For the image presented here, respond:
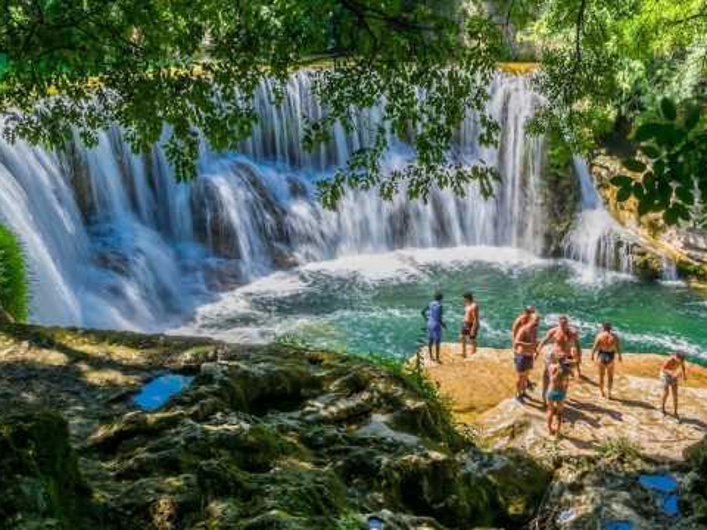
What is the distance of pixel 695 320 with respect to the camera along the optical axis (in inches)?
691

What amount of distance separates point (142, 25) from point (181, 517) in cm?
316

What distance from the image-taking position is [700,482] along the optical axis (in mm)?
7117

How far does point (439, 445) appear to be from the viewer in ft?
19.2

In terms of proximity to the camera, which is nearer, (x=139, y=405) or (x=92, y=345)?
(x=139, y=405)

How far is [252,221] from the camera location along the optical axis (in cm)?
2006

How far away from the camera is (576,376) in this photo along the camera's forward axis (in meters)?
12.6

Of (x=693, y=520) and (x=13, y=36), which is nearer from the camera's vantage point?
(x=13, y=36)

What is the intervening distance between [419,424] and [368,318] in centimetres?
1107

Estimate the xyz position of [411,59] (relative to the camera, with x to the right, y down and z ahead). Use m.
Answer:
(0.40, -1.41, 5.24)

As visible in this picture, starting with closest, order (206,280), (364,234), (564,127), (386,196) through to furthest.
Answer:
(386,196) < (564,127) < (206,280) < (364,234)

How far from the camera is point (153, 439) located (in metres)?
4.54

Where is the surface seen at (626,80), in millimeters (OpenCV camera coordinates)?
(6629, -4487, 18165)

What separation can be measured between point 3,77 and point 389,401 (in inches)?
141

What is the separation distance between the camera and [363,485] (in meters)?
4.50

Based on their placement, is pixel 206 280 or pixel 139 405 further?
pixel 206 280

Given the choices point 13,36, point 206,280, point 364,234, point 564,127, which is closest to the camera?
point 13,36

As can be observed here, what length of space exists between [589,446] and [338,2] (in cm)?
748

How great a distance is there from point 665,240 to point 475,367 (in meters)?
10.7

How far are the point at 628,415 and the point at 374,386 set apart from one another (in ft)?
21.6

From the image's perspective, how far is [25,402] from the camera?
5546 mm

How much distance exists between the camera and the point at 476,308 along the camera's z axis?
13107mm

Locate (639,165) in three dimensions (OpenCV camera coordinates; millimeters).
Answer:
(970, -337, 2531)
